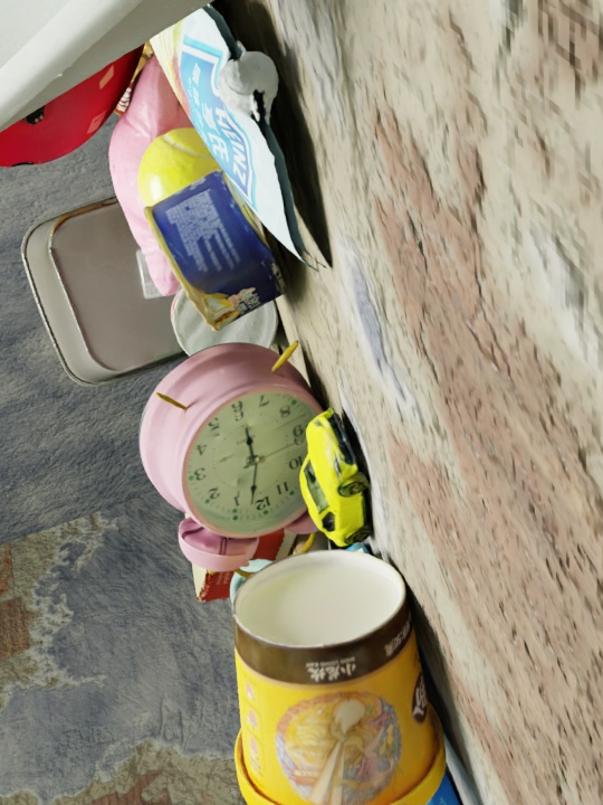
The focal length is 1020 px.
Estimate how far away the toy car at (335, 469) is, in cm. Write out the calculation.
Opposite edges: (315, 417), (357, 543)
Real size ≈ 7.6 cm
Size in the image = √((357 − 315)² + (543 − 417)²) = 133 px
Depth = focal length × real size / size in the image = 1020 × 7.6 / 133 = 58.3 cm
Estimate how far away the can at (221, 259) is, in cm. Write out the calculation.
Opposite edges: (182, 187), (249, 313)
Real size ≈ 8.0 cm
Size in the image = √((249 − 182)² + (313 − 187)²) = 143 px
Depth = focal length × real size / size in the image = 1020 × 8.0 / 143 = 57.1 cm
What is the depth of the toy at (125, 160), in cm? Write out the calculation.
Opposite edges: (160, 65), (146, 267)
Real size ≈ 15.7 cm
Size in the image = √((160 − 146)² + (267 − 65)²) = 202 px
Depth = focal length × real size / size in the image = 1020 × 15.7 / 202 = 79.3 cm
